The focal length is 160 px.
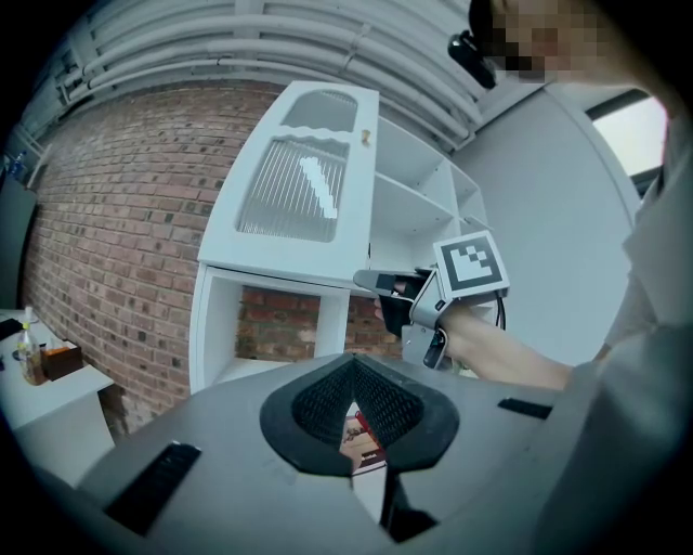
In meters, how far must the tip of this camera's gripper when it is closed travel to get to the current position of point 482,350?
0.139

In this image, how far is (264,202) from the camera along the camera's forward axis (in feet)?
0.933

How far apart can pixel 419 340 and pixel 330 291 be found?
7.77 inches

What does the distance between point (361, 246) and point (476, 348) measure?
262mm

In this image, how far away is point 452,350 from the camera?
0.521 ft

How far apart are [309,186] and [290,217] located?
0.272 feet

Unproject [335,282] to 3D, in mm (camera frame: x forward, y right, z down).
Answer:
(312, -27, 14)

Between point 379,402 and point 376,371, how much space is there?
0.019m

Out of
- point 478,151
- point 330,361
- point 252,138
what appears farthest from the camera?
point 478,151

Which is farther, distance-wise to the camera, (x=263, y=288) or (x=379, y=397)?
(x=263, y=288)

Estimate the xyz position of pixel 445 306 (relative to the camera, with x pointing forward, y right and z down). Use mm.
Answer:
(142, 92, 30)

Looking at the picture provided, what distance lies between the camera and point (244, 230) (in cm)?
26.5

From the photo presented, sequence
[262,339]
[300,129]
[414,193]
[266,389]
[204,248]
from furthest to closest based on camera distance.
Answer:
[262,339] > [414,193] > [300,129] > [204,248] > [266,389]

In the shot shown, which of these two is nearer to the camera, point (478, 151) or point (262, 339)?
point (262, 339)

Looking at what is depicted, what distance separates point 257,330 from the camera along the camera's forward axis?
0.510 meters

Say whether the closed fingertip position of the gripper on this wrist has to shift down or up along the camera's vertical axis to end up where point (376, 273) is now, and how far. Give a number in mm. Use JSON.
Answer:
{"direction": "up", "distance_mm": 55}

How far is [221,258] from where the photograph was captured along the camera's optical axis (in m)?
0.239

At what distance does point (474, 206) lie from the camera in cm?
70.7

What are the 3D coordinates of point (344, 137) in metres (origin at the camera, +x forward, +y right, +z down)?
(0.361, -0.012, -0.369)

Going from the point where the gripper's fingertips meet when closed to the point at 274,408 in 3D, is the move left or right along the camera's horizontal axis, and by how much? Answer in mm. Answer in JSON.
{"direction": "left", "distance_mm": 37}

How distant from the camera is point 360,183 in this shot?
353 mm

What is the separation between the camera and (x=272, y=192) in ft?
0.956

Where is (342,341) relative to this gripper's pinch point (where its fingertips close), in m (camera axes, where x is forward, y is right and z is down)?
(0.210, -0.021, 0.084)

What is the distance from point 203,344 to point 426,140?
1.781 metres

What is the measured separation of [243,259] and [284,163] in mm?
230

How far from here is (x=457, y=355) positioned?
0.156 m

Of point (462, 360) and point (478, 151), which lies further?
point (478, 151)
